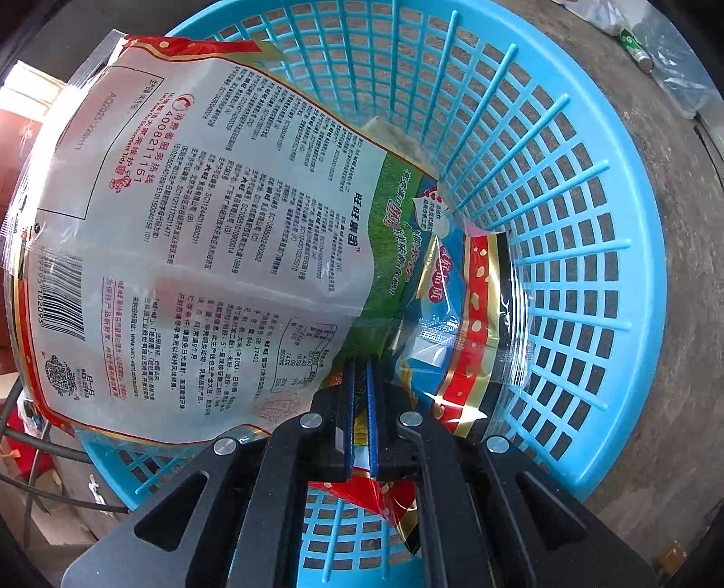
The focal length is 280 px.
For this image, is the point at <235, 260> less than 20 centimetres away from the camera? yes
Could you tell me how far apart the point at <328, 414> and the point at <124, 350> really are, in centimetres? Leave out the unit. 6.9
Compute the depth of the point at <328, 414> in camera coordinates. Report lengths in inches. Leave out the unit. 3.2
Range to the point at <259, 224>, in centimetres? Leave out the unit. 8.2
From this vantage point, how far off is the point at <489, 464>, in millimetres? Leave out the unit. 55
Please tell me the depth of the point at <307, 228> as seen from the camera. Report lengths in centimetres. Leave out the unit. 9.2
